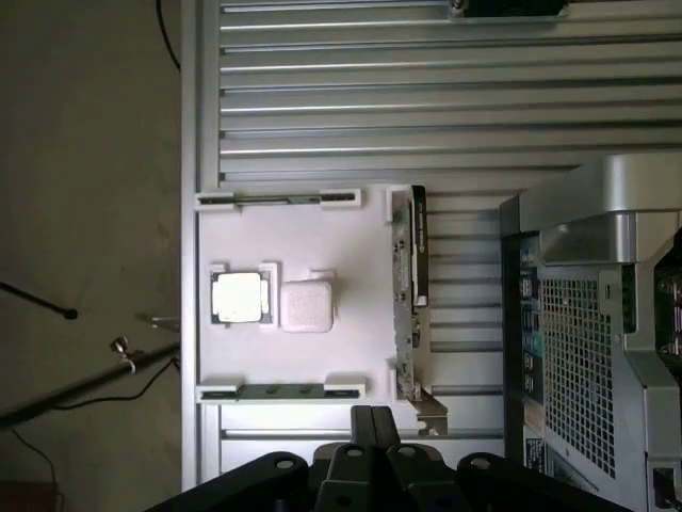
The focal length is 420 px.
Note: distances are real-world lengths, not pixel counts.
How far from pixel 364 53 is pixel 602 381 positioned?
1.084ft

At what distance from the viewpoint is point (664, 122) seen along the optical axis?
37.8cm

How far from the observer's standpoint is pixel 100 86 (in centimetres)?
131.4

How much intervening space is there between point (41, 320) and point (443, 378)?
4.517 feet

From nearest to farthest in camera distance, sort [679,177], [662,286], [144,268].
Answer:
[679,177] → [662,286] → [144,268]

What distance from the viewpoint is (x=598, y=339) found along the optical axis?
0.805 ft

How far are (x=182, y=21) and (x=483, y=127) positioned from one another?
0.30m

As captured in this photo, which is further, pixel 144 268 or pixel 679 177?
pixel 144 268

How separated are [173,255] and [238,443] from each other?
99.5 centimetres

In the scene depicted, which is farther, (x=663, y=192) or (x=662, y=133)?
(x=662, y=133)

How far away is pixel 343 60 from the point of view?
1.288 feet

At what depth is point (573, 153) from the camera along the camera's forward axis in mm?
381

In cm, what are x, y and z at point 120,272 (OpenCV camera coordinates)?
(-67.6, 3.6, 128.5)

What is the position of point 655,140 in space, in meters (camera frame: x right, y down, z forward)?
(0.287, -0.110, 0.377)

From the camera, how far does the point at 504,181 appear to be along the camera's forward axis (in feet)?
1.26

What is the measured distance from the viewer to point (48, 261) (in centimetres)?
130.0

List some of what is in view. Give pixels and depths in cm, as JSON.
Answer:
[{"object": "tray", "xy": [297, 235], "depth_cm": 38.1}, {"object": "ram", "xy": [408, 278], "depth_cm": 30.4}, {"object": "counter", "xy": [352, 107], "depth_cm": 39.2}]

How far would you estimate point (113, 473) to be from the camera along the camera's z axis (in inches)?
49.78
